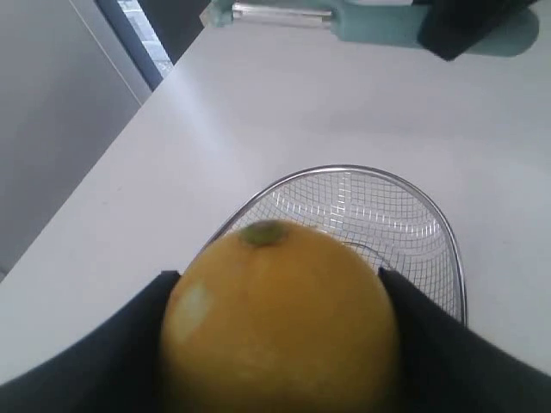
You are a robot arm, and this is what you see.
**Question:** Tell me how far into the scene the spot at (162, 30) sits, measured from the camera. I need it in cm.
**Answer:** 106.6 cm

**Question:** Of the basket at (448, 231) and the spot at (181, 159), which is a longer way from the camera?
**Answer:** the spot at (181, 159)

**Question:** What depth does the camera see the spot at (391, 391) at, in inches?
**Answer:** 3.4 in

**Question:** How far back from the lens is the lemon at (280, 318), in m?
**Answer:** 0.080 m

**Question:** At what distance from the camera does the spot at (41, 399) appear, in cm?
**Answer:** 6.1 cm

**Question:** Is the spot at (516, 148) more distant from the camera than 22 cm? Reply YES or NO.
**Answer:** YES

